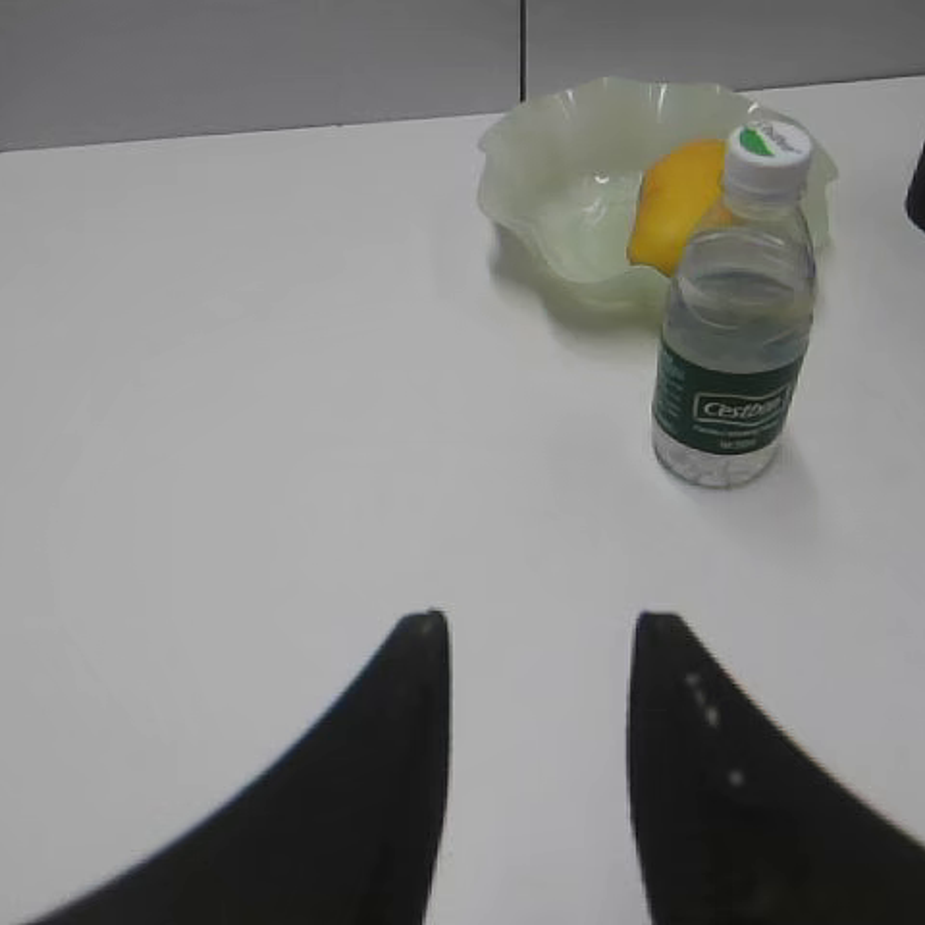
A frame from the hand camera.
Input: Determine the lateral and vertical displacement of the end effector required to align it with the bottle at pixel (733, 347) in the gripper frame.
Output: right 8.4cm; down 3.3cm
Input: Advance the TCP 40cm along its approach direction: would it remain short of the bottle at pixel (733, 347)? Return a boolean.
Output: false
